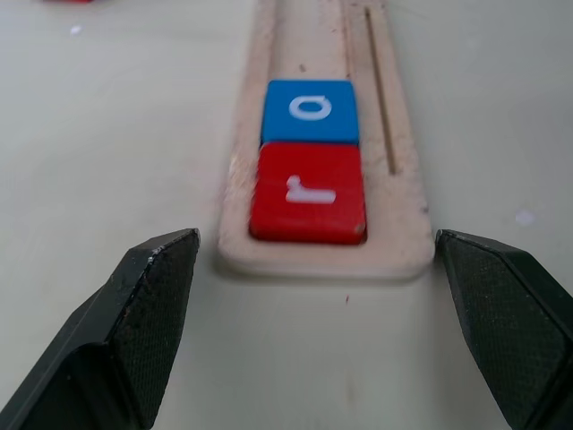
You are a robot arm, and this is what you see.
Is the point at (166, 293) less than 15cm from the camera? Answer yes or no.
yes

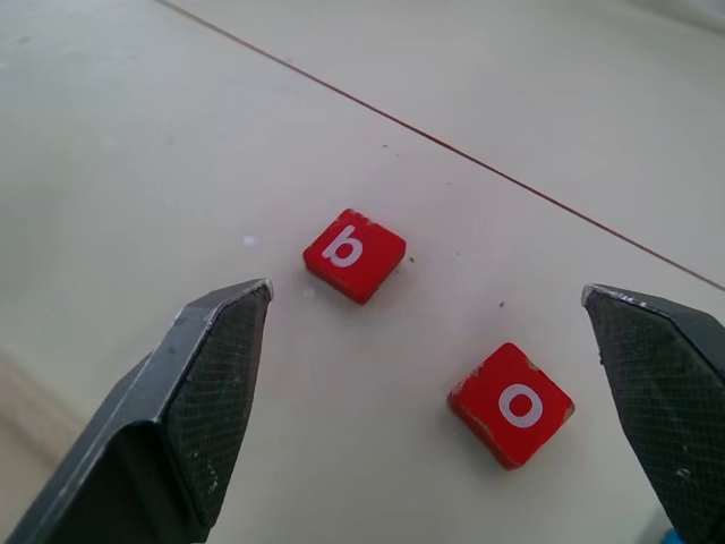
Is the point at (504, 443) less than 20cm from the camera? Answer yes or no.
yes

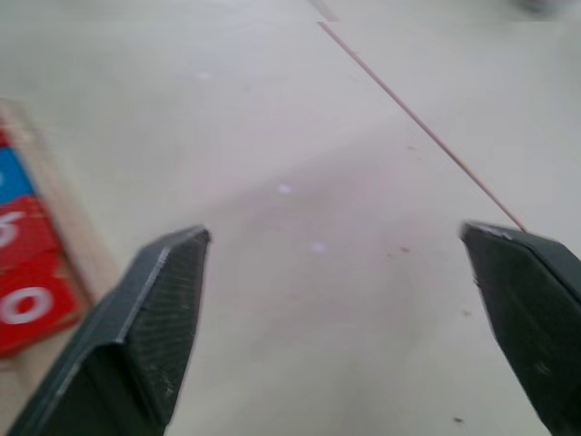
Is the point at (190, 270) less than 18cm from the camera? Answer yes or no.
yes

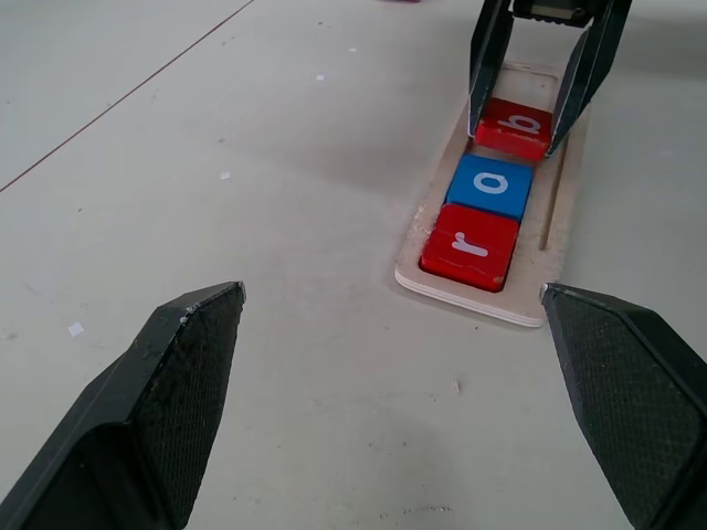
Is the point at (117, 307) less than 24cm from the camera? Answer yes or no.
yes

